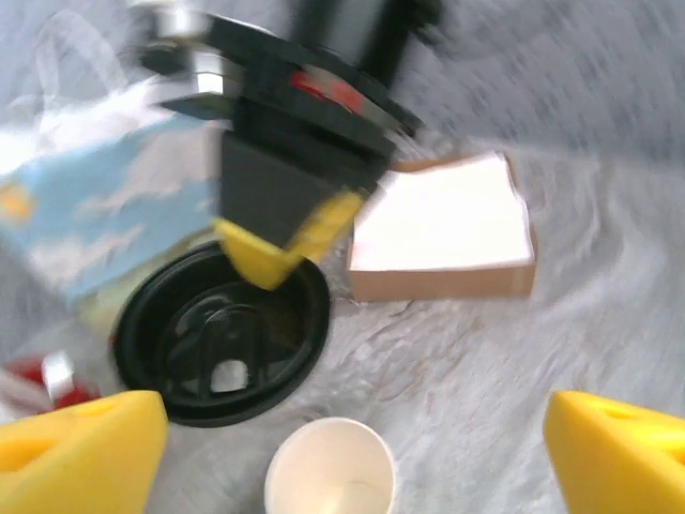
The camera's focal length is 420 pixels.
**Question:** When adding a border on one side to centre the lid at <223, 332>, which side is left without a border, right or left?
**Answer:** right

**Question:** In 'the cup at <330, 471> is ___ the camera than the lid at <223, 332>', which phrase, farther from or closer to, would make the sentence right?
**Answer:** farther from

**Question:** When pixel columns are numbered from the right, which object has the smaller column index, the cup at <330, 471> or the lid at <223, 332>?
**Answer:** the cup

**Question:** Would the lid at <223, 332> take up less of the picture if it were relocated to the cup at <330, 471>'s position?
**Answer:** yes

